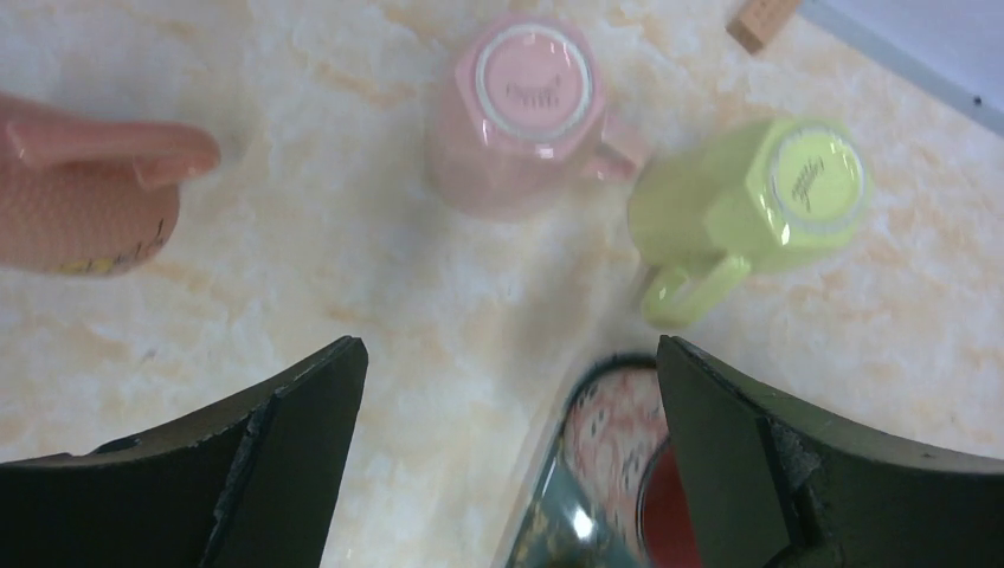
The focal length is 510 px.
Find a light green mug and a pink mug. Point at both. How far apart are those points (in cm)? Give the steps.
Light green mug: at (747, 206), depth ~ 22.4 cm
Pink mug: at (528, 133), depth ~ 20.2 cm
Gap in the image plane ~ 10.0 cm
Depth gap = 22.4 - 20.2 = 2.2 cm
Straight-line distance = sqrt(gap in the image plane**2 + depth gap**2) = sqrt(10.0**2 + 2.2**2) = 10.2 cm
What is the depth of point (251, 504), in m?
0.084
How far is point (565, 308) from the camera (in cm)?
31.7
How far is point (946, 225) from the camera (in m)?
0.364
